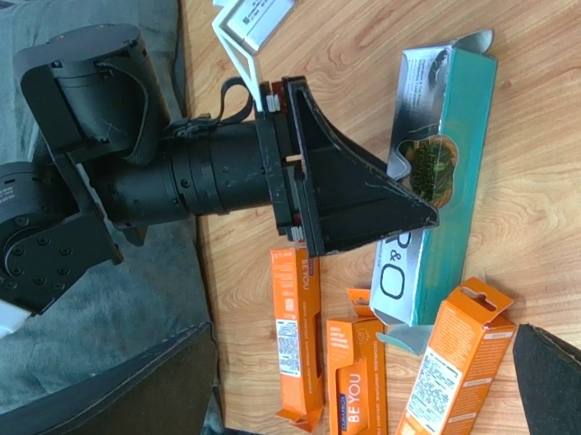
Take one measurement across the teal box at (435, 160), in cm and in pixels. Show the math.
True span ~ 20.9 cm
Edges: (409, 351), (452, 40)
Span in pixels = sqrt((452 - 409)**2 + (351 - 40)**2) = 314 px
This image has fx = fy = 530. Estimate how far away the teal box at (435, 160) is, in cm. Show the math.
Depth = focal length * true span / span in pixels = 530 * 20.9 / 314 = 35.3 cm
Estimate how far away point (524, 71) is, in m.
0.334
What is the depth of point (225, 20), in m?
0.296
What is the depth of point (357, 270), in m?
0.473
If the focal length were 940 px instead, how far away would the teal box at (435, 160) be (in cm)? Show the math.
Depth = focal length * true span / span in pixels = 940 * 20.9 / 314 = 62.6 cm
